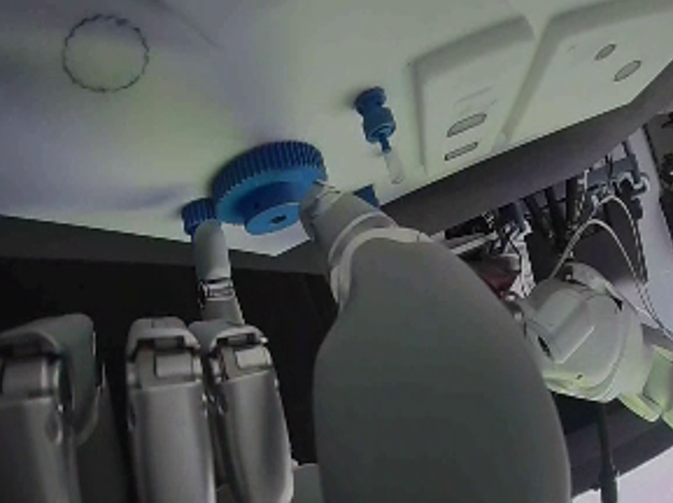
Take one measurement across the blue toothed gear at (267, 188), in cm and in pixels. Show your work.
Real size: about 5.7 cm
Opposite edges: (214, 206), (325, 169)
Size in pixels = sqrt((325 - 214)^2 + (206 - 169)^2) = 117 px
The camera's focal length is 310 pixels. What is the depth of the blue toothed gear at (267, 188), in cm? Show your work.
Depth = focal length * real size / size in pixels = 310 * 5.7 / 117 = 15.1 cm
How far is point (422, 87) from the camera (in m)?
0.116
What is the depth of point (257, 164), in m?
0.138
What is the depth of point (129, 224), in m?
0.160
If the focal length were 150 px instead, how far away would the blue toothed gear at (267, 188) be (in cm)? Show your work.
Depth = focal length * real size / size in pixels = 150 * 5.7 / 117 = 7.3 cm
